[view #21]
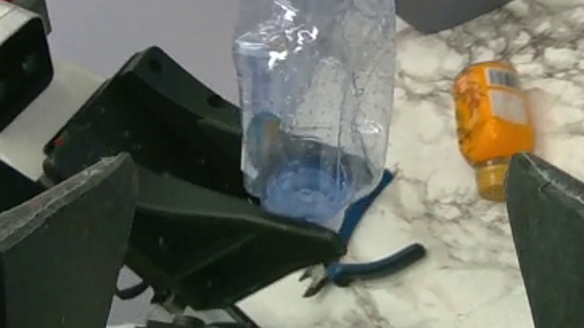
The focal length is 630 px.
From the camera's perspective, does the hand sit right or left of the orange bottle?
left
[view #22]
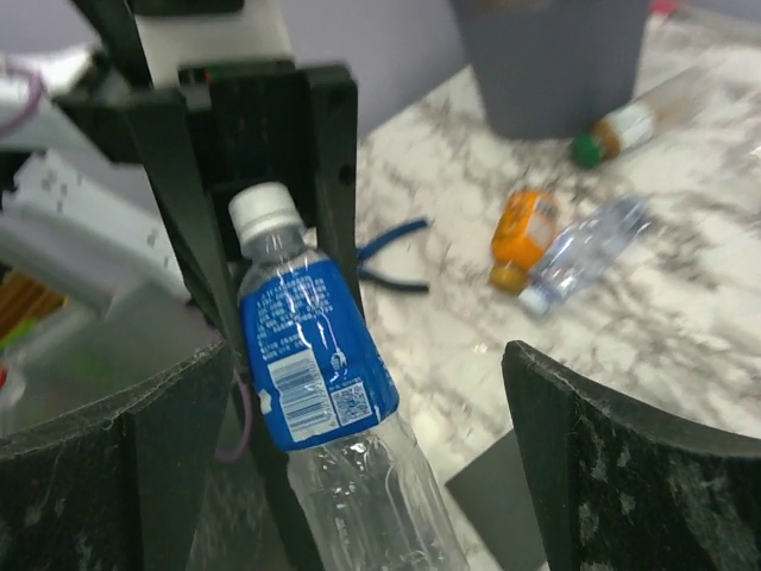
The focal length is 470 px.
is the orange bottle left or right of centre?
right
